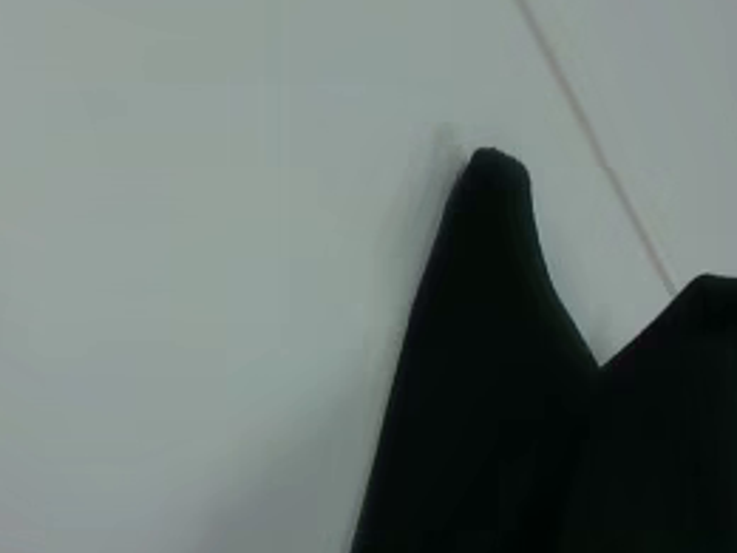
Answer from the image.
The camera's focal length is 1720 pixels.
- What's the as-the-crow-flies distance from the surface at (525,389) to the surface at (100,182)?
- 11.4 centimeters
- Can you tell how far the surface at (287,46) is from the camera?
- 29.0 centimeters
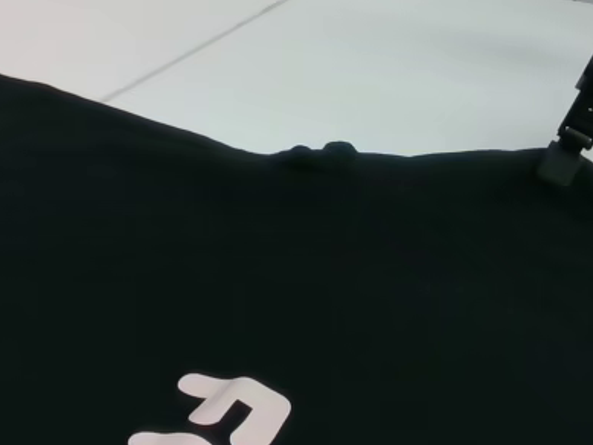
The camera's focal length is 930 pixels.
- What's the as-the-crow-flies distance from the surface at (429,332) to the surface at (108,35)?
- 38.9 centimeters
- Can you tell how far the surface at (532,84) is from the camera?
- 63.9 centimeters
